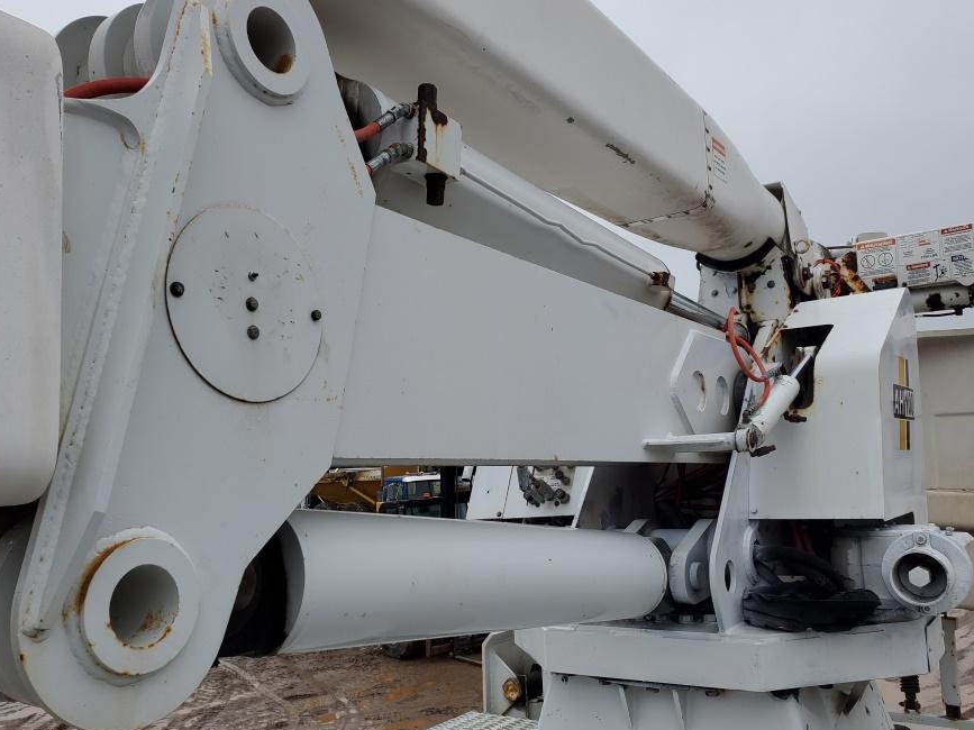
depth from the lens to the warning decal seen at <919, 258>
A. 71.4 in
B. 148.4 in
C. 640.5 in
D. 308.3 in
B
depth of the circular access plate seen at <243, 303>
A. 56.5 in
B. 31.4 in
A
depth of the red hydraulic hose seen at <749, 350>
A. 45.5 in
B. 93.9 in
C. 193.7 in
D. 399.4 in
B
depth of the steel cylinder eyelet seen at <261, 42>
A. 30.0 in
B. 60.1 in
B
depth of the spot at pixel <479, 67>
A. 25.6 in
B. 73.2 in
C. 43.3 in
B
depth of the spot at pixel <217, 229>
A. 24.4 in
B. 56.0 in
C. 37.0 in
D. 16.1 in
B
